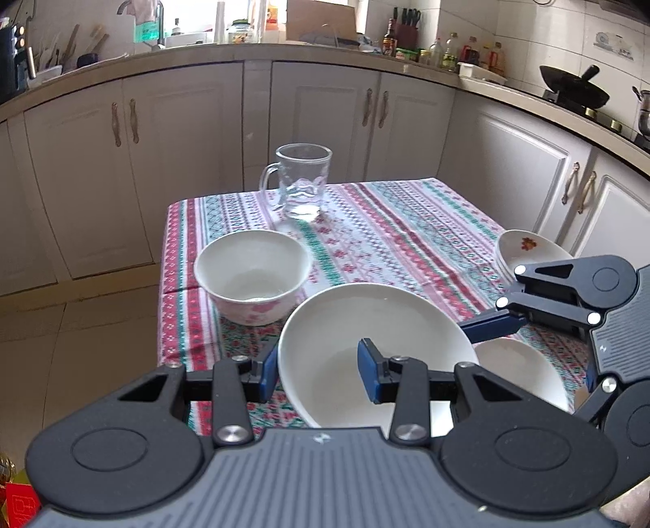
checking depth order, pixel (338, 42) or the patterned table at (406, 226) nearer the camera? Tell me briefly.
=> The patterned table at (406, 226) is nearer the lens.
How far does the camera sit from the flowered bowl at (252, 275)? Tell me briefly.
=> That's 31.9 centimeters.
Could you check which is nearer to the camera, pixel (275, 113) or pixel (428, 165)? Tell me briefly.
=> I'd say pixel (275, 113).
